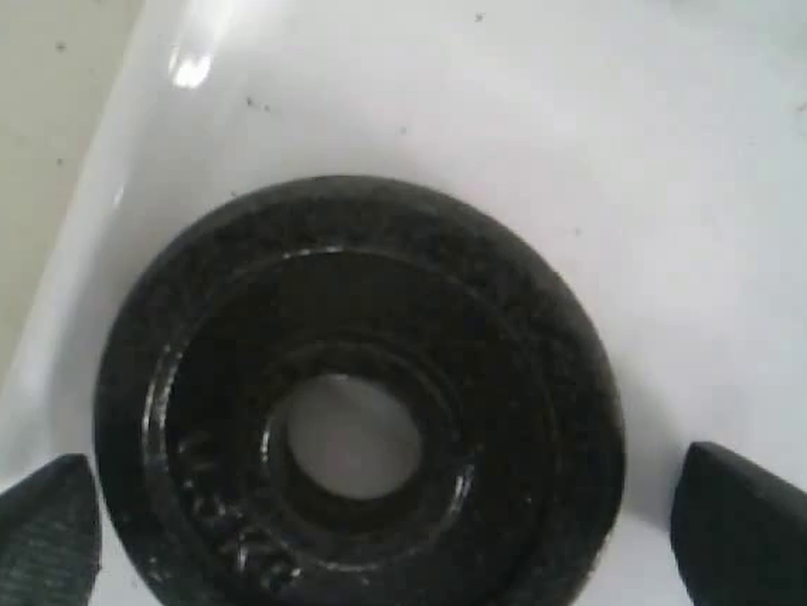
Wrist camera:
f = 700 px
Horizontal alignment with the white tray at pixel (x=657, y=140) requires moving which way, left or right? right
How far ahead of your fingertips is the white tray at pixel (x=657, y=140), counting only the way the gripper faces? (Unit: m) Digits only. 0.013
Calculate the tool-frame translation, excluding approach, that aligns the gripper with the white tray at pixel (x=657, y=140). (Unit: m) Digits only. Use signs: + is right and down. 0.043, -0.058
